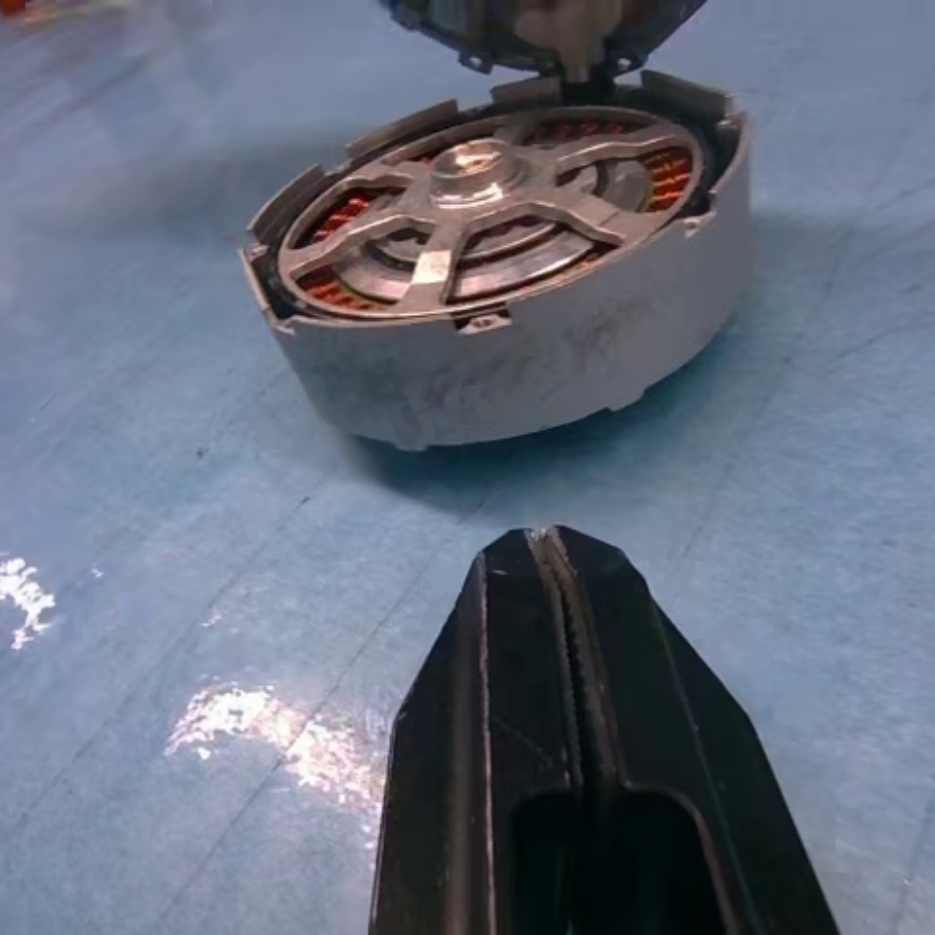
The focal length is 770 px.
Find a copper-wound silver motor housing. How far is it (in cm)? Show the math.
Position in the image: (511, 263)
Endpoints: (273, 329), (749, 193)
Size in pixels = sqrt((749 - 273)**2 + (329 - 193)**2) = 495 px
Physical size ~ 8.2 cm
Depth = focal length * physical size / size in pixels = 770 * 8.2 / 495 = 12.8 cm
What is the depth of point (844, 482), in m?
0.12
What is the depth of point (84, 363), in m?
0.22
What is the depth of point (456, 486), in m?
0.14
